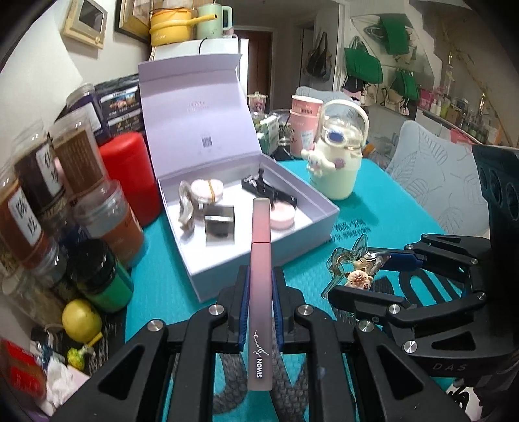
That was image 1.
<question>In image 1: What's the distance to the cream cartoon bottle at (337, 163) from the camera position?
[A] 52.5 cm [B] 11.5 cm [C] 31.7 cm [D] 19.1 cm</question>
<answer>[C]</answer>
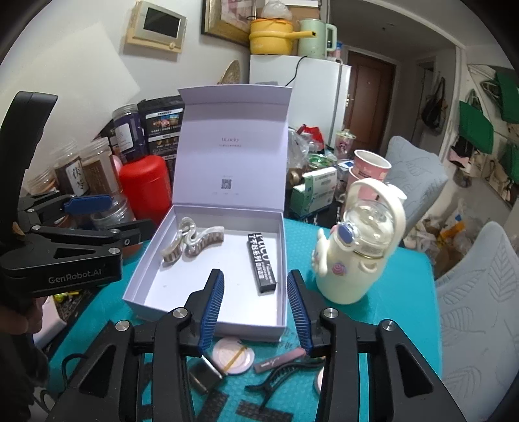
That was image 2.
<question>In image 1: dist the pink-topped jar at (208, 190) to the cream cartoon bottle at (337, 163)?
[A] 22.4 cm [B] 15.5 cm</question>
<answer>[A]</answer>
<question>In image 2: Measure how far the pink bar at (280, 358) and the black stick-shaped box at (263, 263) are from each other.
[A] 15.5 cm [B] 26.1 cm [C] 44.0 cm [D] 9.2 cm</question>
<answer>[A]</answer>
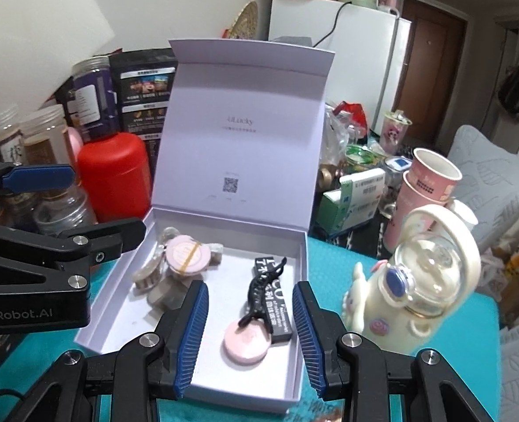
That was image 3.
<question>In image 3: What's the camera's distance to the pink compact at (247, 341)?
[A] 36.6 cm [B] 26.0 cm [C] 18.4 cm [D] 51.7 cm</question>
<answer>[B]</answer>
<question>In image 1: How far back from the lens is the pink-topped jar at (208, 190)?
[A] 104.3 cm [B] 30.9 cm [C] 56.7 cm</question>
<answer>[B]</answer>
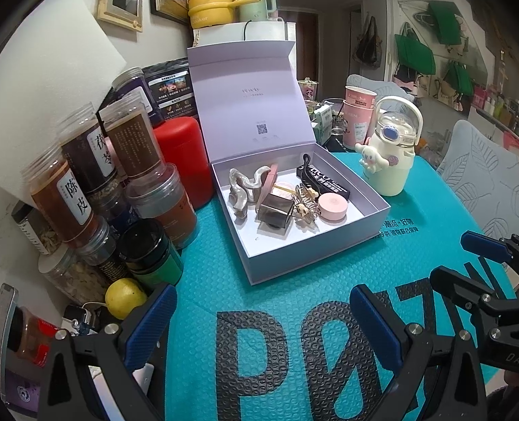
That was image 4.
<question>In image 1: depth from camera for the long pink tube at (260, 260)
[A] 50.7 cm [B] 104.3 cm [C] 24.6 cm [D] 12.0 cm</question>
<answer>[D]</answer>
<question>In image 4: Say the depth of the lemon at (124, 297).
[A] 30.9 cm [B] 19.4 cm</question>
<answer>[B]</answer>
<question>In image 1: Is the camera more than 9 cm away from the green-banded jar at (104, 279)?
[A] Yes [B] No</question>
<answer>[A]</answer>
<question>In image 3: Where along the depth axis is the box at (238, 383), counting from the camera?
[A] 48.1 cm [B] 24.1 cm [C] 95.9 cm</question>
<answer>[B]</answer>
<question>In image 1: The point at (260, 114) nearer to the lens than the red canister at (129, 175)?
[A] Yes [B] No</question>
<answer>[B]</answer>
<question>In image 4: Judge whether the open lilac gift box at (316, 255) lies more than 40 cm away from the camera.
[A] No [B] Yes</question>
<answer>[A]</answer>
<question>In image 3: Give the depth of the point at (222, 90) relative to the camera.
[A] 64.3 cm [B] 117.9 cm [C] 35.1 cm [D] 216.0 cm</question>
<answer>[C]</answer>
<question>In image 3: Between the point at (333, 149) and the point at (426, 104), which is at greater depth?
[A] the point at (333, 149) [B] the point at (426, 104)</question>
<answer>[B]</answer>
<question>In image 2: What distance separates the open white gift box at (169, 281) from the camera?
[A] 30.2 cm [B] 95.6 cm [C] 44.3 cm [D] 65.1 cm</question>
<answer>[A]</answer>
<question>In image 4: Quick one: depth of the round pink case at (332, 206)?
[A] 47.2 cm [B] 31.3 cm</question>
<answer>[B]</answer>
